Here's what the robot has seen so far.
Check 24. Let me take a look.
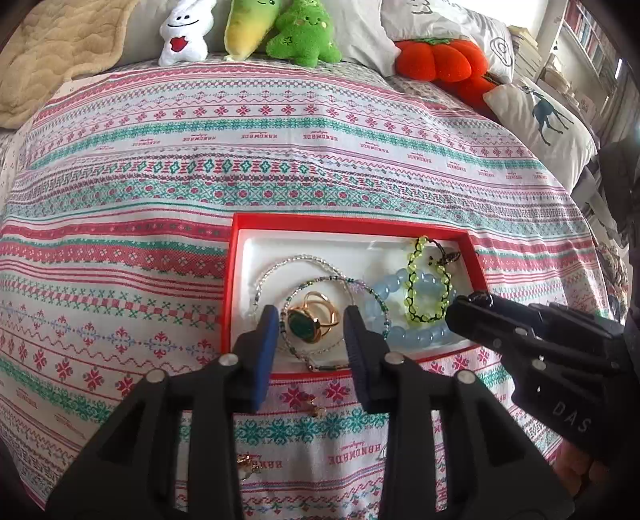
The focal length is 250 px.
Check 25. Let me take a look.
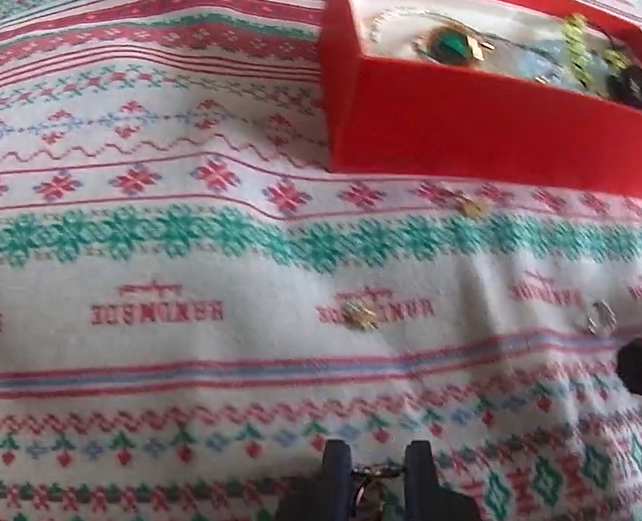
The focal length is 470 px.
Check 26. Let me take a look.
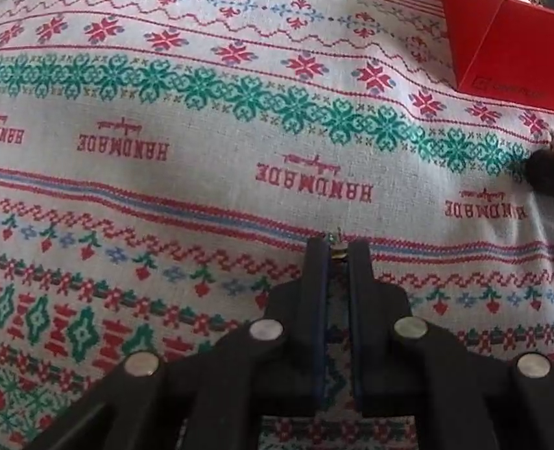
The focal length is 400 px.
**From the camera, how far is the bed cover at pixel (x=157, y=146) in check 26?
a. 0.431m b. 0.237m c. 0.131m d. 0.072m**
c. 0.131m

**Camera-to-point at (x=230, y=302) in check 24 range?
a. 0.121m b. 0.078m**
a. 0.121m

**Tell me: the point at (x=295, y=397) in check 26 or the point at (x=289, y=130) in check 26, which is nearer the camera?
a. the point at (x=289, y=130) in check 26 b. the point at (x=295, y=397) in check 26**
b. the point at (x=295, y=397) in check 26

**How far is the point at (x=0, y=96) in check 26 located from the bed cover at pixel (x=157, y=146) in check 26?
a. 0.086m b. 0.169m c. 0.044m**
a. 0.086m

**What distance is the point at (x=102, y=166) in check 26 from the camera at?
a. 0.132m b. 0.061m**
a. 0.132m

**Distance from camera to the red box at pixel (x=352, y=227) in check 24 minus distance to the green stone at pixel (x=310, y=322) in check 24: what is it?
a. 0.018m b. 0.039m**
b. 0.039m

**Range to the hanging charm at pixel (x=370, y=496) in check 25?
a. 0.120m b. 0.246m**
a. 0.120m

